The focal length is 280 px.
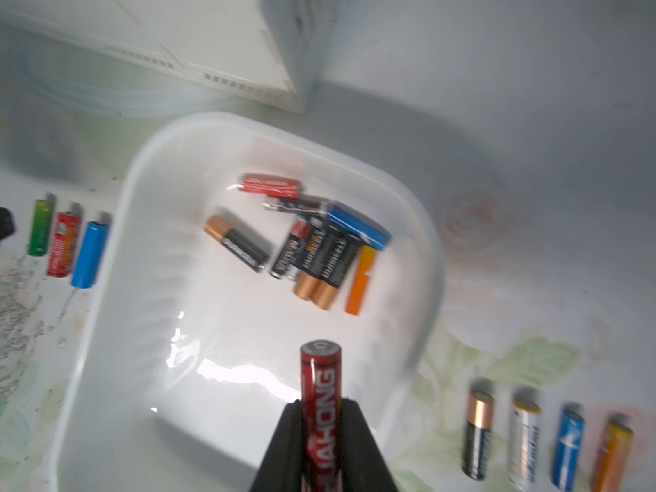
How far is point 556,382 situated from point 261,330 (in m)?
0.19

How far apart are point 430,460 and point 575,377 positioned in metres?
0.10

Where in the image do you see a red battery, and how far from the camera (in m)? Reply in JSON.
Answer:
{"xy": [320, 375], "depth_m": 0.082}

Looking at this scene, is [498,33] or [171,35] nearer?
[171,35]

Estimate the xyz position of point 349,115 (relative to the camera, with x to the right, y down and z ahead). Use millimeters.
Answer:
(14, -82, 190)

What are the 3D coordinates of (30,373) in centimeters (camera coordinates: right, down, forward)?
(-26.1, 10.4, 22.3)

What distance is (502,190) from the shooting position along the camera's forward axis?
0.18 meters

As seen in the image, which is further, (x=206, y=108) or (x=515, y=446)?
(x=206, y=108)

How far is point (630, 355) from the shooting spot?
0.581ft

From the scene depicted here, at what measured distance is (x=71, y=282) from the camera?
20.5cm

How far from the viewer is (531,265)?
181mm

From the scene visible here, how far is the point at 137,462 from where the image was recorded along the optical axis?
187 mm

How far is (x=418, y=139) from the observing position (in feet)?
0.61

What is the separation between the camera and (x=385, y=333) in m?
0.19

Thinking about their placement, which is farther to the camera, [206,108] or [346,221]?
[206,108]

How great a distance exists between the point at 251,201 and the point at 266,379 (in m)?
0.12

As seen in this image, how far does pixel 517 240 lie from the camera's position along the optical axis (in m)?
0.18

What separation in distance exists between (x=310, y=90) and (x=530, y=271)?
17.9 cm
